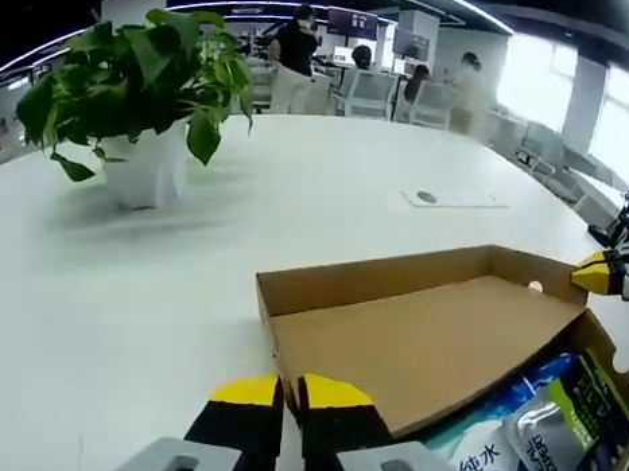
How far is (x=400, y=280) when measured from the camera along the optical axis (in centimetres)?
27.2

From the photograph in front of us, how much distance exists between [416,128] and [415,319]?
958 millimetres

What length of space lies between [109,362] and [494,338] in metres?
0.325

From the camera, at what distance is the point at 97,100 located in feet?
0.704

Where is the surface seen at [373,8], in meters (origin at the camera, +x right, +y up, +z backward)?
(1.411, 4.988, -4.670)

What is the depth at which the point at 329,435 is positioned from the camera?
0.064 meters

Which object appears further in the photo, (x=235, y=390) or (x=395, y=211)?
(x=395, y=211)

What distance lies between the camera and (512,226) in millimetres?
472

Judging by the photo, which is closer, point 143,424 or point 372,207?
point 143,424

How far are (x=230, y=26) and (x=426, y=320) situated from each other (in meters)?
6.876

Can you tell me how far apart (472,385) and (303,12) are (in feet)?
9.044

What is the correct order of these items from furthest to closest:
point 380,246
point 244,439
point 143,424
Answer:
point 380,246, point 143,424, point 244,439

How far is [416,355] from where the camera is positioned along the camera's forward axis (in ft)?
0.567

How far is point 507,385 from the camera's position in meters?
0.153

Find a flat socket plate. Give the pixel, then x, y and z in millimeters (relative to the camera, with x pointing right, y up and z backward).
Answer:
(449, 199), at (267, 71, -515)

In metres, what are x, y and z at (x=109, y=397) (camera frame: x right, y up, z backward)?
(-0.167, -0.135, -0.160)

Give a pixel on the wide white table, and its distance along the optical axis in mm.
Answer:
(51, 298), 219 mm

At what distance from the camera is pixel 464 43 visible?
4.126 metres

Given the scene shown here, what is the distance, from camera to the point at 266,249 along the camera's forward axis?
33.7 cm

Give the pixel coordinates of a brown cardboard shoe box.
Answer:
[614,452]

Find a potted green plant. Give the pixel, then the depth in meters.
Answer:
(139, 96), 0.246 meters
